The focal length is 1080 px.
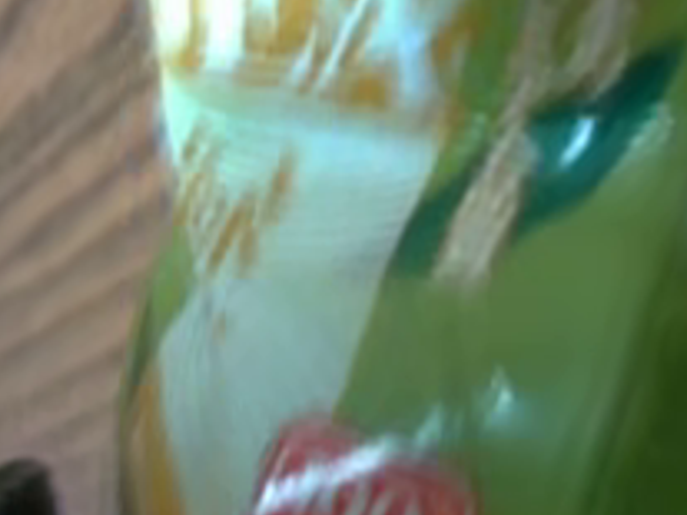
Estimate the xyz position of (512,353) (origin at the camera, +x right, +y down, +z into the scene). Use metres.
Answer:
(0.012, 0.007, 0.074)

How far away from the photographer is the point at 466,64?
2.70 inches

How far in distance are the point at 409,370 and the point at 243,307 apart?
0.044ft

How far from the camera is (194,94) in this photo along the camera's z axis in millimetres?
79

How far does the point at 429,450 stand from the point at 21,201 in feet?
0.346

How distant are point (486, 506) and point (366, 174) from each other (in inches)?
0.99

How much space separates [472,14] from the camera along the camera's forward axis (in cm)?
6.7

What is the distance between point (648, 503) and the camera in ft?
0.246

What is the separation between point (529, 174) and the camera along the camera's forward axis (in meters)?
0.070

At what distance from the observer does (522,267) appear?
0.236 feet

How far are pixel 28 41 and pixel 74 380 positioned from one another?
0.058 m

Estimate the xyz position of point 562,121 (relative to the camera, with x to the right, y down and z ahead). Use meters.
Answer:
(0.014, -0.009, 0.068)

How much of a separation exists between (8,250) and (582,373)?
12.3 centimetres

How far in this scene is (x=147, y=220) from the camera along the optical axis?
0.501ft

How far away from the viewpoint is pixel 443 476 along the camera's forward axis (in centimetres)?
7.9

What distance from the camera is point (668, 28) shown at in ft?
0.211

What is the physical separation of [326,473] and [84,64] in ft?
0.266

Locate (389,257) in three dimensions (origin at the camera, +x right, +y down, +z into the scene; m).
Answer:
(0.003, 0.000, 0.076)
